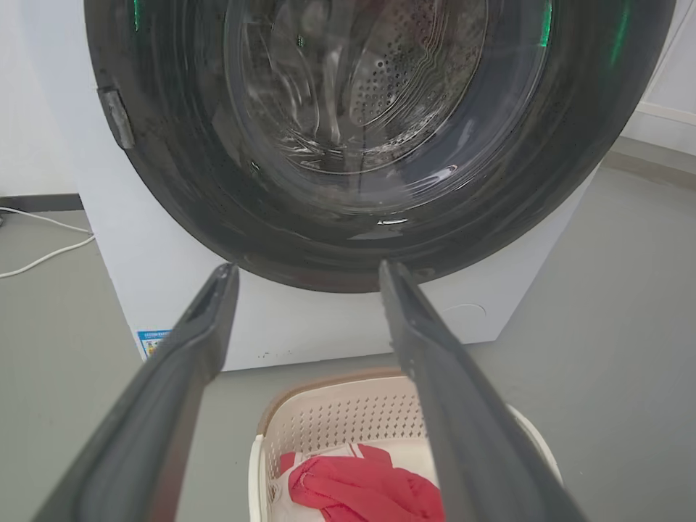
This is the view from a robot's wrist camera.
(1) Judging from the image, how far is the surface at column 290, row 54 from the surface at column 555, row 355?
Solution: Around 73.2 centimeters.
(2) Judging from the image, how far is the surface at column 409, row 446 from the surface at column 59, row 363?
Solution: Around 64.1 centimeters.
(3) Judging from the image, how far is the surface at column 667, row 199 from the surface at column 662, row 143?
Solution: Around 36.5 centimeters.
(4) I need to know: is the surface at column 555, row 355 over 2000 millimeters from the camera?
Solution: Nope.
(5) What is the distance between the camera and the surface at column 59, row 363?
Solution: Around 61.6 centimeters.
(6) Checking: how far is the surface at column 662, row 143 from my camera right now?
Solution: Around 151.0 centimeters.
